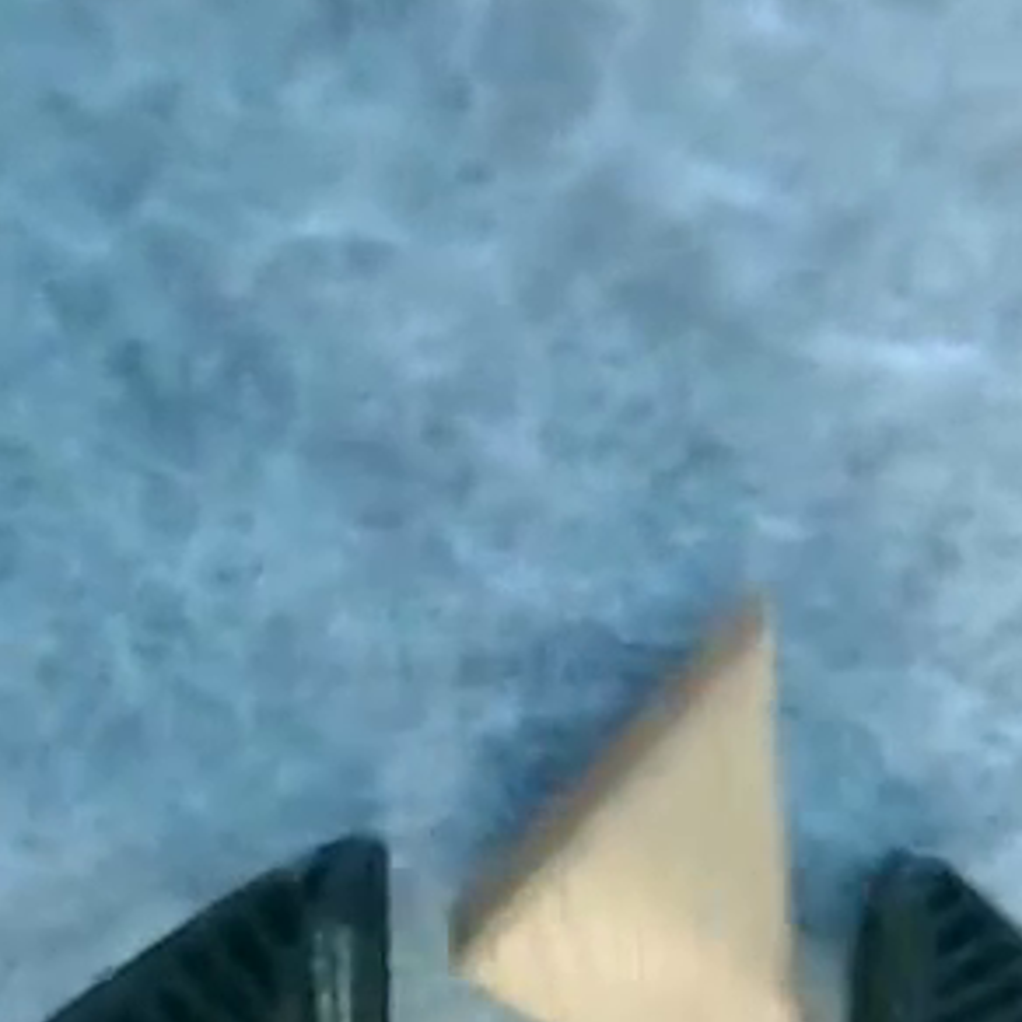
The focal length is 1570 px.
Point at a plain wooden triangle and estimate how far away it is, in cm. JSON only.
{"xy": [666, 862], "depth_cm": 10.7}
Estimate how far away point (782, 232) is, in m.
0.093
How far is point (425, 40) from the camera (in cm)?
8.8
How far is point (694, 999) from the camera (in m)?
0.110
